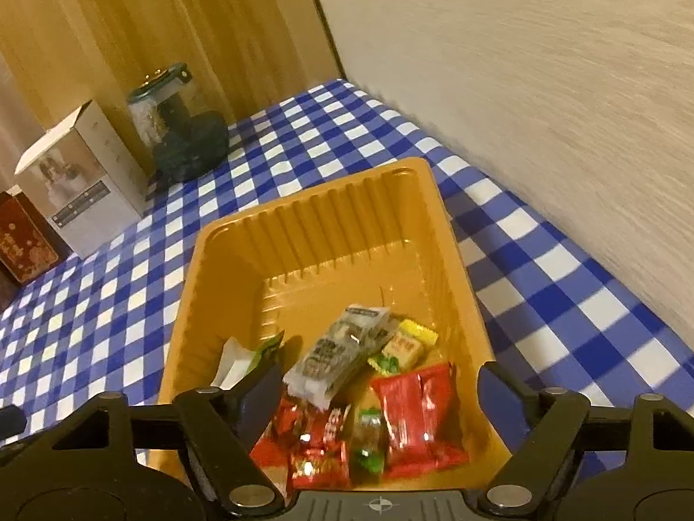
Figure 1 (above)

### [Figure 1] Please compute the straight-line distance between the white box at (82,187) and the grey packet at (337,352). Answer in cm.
48.5 centimeters.

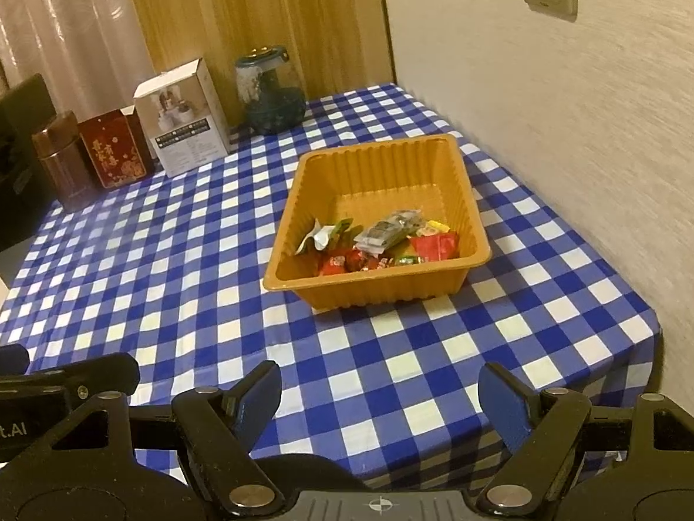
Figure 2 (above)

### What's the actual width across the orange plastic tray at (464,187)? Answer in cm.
21.4 centimeters.

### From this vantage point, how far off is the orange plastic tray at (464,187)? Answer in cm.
47.4 centimeters.

